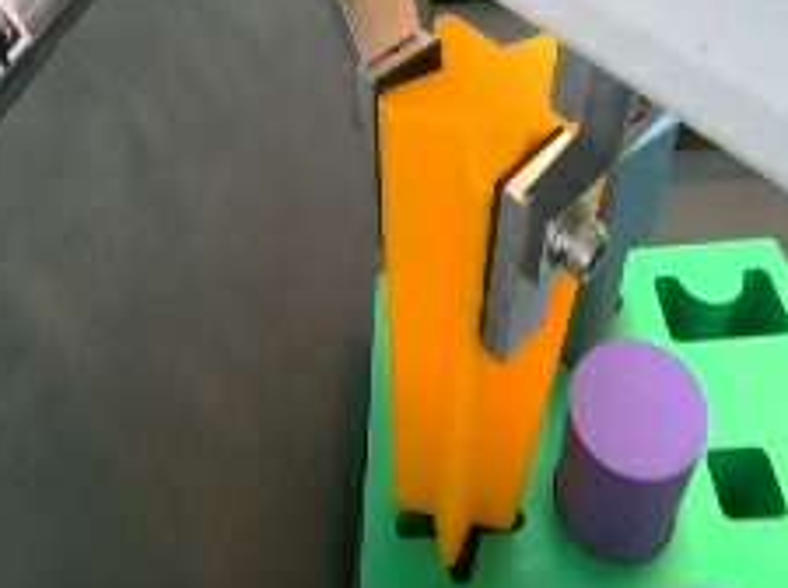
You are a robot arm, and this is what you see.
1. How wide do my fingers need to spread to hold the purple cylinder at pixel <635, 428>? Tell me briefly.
About 4.5 centimeters across.
